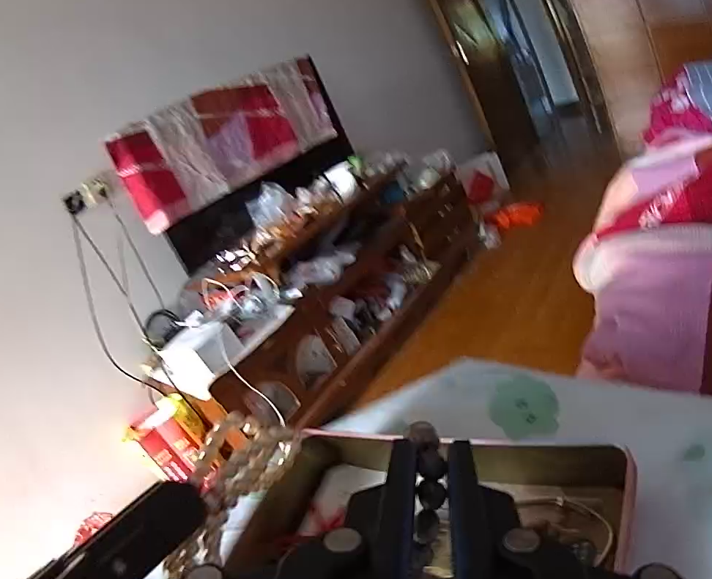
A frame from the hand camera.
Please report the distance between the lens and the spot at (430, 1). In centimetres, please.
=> approx. 257.1 cm
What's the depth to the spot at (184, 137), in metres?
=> approx. 1.363 m
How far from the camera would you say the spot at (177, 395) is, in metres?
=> approx. 1.278 m
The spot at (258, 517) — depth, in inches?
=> approx. 9.3 in
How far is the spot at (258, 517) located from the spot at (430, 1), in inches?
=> approx. 125.0 in
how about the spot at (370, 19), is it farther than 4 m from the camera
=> no
